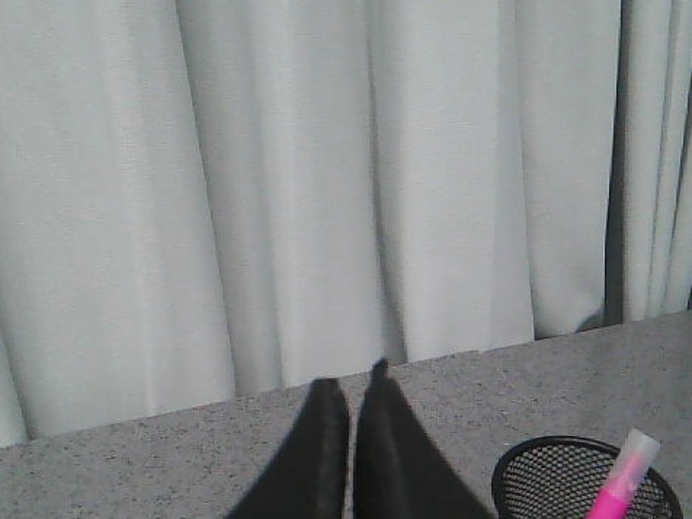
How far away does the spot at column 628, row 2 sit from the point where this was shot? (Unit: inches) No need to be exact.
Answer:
Approximately 24 inches.
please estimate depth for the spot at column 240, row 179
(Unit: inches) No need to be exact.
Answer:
Roughly 22 inches.
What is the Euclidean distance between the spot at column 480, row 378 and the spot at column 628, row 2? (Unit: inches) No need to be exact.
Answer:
Somewhere around 14 inches.
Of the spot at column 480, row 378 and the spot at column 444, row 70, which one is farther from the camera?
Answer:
The spot at column 480, row 378, I'd say.
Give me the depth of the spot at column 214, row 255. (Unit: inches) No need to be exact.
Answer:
The spot at column 214, row 255 sits about 22 inches away.
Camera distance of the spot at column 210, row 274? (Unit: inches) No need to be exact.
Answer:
That's 22 inches.
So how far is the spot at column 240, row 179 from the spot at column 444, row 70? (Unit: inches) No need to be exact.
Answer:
Roughly 7 inches.
